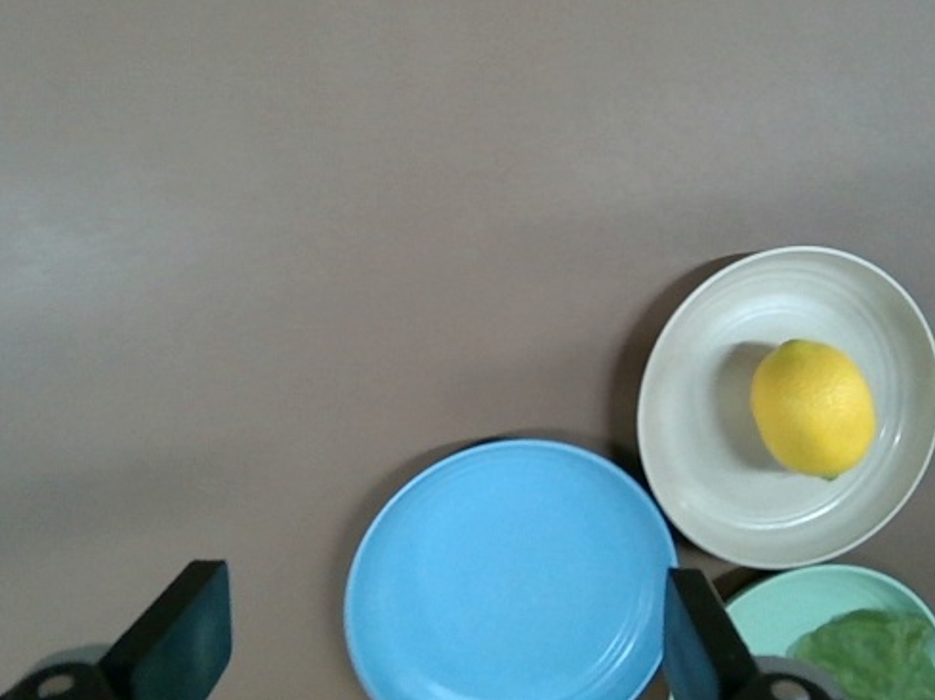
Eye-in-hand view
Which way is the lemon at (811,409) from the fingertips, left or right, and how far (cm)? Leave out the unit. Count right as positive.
18.2

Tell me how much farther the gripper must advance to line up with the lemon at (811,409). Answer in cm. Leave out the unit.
23.6

